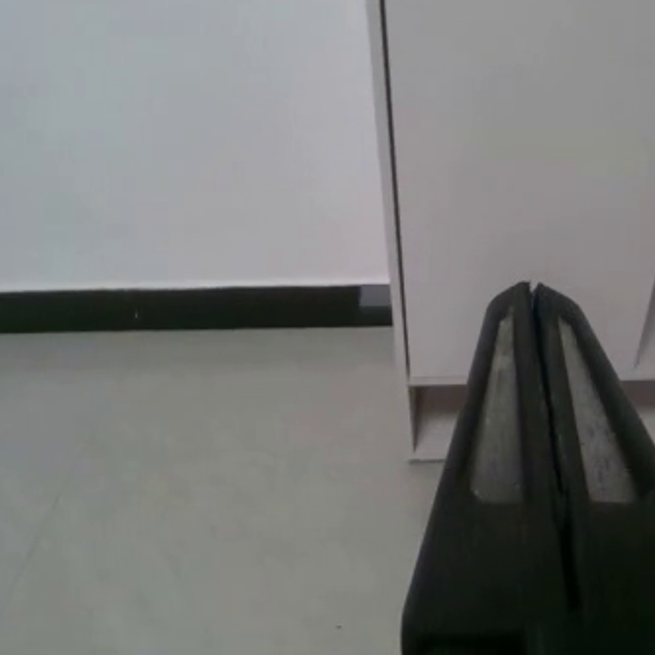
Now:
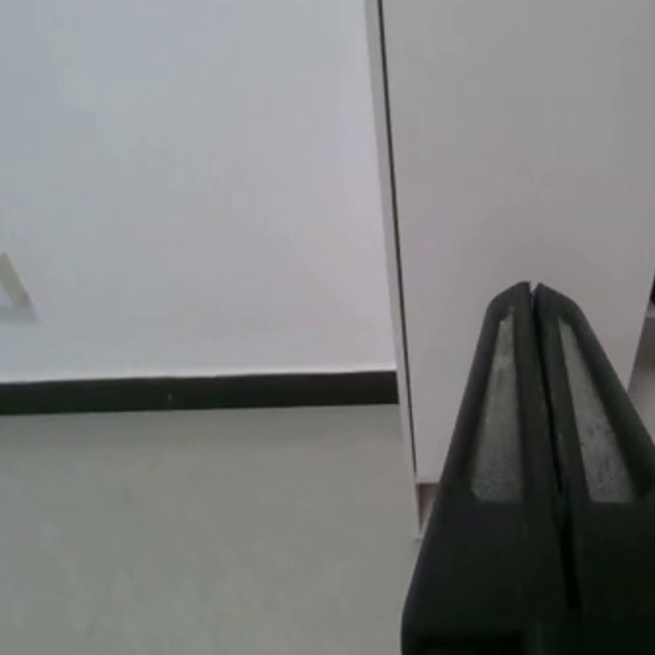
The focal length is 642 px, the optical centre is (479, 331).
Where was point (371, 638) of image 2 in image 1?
[357, 568]
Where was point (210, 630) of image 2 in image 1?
[171, 559]
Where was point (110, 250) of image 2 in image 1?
[60, 126]
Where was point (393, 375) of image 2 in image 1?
[385, 289]
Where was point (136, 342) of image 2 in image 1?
[94, 245]
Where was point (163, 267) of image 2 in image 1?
[122, 149]
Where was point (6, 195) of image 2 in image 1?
out of view
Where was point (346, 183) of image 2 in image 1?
[329, 42]
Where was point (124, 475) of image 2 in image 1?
[81, 396]
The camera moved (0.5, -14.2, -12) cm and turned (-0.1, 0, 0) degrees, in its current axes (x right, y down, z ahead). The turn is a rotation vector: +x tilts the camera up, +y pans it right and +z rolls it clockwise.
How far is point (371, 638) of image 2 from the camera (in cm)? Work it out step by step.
Match in image 1: (357, 568)
Lens distortion: small
With the camera's turn undone = (357, 568) rotated by (0.1, 0, 0) degrees = (357, 567)
Parallax in y = 567 − 638 = -71 px
Pixels from centre = 567 − 331 = 236 px
Depth = (focal length × move down − pixels from centre × move ahead) ÷ parallax = (642 × (-14.2) − 236 × (-12)) ÷ (-71) = (-9116.4 − (-2832)) ÷ (-71) = -6284.4 ÷ (-71) = 88.5 cm
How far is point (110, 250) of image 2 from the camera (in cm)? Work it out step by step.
Match in image 1: (60, 126)
Lens distortion: small
With the camera's turn undone = (60, 126) rotated by (0.1, 0, 0) degrees = (60, 125)
Parallax in y = 125 − 250 = -125 px
Pixels from centre = 125 − 331 = -206 px
Depth = (focal length × move down − pixels from centre × move ahead) ÷ parallax = (642 × (-14.2) − (-206) × (-12)) ÷ (-125) = (-9116.4 − 2472) ÷ (-125) = -11588.4 ÷ (-125) = 92.7 cm
